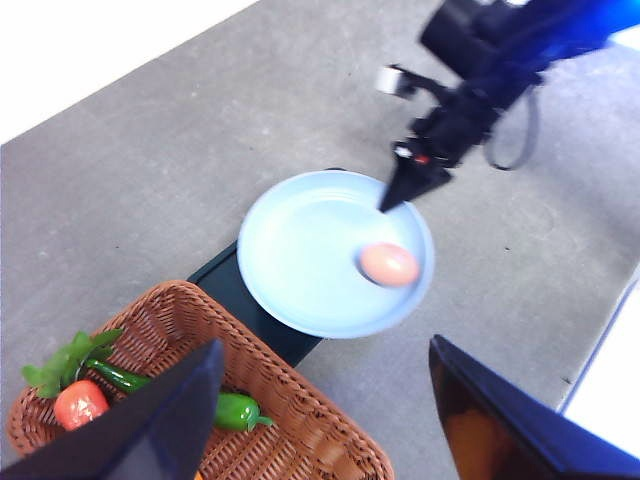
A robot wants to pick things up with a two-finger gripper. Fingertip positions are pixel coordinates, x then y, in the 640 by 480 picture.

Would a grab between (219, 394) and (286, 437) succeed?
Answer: Yes

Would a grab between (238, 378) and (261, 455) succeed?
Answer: Yes

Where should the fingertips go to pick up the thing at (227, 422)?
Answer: [[242, 446], [257, 392]]

